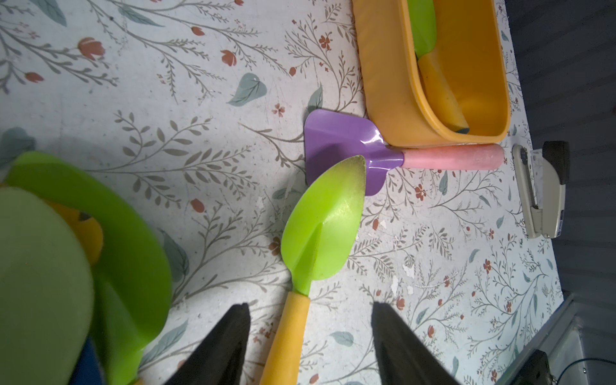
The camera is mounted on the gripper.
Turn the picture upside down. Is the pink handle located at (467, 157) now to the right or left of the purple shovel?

left

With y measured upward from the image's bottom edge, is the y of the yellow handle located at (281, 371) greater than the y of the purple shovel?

no

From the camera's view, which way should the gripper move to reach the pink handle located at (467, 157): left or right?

right

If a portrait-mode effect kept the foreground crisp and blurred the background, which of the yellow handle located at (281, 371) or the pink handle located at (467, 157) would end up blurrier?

the pink handle

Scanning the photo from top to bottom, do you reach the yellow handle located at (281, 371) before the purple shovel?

no

